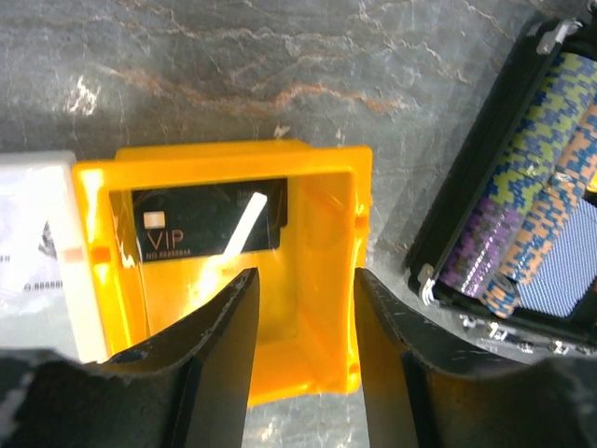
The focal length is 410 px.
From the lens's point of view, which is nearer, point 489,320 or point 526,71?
point 526,71

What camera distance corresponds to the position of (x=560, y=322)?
36.5cm

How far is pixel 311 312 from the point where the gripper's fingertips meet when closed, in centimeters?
11.6

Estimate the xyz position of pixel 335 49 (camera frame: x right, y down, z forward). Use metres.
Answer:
(0.022, -0.102, 0.236)

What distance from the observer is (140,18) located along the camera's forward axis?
200mm

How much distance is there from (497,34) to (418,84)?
6.8 centimetres

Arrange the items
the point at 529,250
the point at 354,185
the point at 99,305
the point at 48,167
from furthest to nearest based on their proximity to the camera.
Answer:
the point at 529,250 → the point at 354,185 → the point at 99,305 → the point at 48,167

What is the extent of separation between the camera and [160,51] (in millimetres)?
208

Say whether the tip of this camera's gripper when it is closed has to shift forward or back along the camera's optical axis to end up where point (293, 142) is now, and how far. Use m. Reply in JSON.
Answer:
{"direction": "forward", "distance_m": 0.084}

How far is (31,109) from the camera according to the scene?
198mm

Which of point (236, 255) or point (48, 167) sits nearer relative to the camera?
point (48, 167)

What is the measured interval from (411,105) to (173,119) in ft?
0.49

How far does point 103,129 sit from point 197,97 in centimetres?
5.1

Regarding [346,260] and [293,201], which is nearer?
[346,260]

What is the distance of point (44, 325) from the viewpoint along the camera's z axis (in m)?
0.23

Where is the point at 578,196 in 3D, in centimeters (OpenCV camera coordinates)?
(20.2, -2.0, 28.2)

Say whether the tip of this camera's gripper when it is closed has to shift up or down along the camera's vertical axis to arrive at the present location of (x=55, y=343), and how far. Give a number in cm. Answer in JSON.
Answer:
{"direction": "down", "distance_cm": 5.1}

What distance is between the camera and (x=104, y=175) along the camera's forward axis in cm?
14.5

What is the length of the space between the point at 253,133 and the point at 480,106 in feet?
0.55

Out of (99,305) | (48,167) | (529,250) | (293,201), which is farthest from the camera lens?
(529,250)

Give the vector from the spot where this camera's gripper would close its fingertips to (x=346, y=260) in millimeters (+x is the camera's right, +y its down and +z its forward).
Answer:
(21, -1, 49)

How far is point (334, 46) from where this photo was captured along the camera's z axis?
0.24 metres

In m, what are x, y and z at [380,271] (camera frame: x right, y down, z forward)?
(0.062, 0.036, 0.306)

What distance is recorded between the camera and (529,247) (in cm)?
28.8

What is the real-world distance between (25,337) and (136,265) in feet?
0.25

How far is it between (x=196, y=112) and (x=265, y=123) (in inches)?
1.55

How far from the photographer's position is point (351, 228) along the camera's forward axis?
18.9 cm
